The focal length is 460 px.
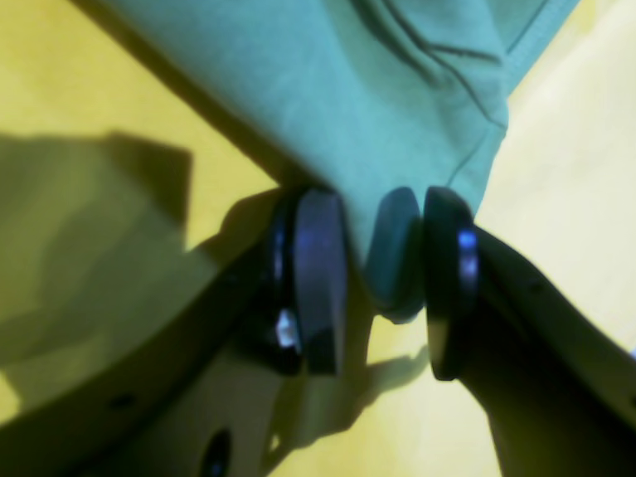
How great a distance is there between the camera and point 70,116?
0.097 m

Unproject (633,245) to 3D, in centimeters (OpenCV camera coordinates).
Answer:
(15.7, 0.3, 20.8)

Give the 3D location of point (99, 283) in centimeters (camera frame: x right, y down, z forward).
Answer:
(-4.9, 1.0, 11.1)

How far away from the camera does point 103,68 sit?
9.6 centimetres

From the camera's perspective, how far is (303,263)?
0.084 m

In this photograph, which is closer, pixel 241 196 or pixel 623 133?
pixel 241 196

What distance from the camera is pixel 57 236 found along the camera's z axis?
104mm

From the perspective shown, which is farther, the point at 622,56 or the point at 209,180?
the point at 622,56

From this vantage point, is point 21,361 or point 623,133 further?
point 623,133

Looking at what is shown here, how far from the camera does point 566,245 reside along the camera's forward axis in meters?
0.181

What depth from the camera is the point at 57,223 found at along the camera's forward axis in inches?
4.06

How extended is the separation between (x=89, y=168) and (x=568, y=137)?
0.151 m

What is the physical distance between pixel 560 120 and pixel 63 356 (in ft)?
0.538

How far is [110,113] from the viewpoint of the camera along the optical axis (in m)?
0.100

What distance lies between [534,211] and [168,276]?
0.128 m

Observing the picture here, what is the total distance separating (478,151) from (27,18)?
0.102 m

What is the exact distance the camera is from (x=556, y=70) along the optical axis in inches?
5.58
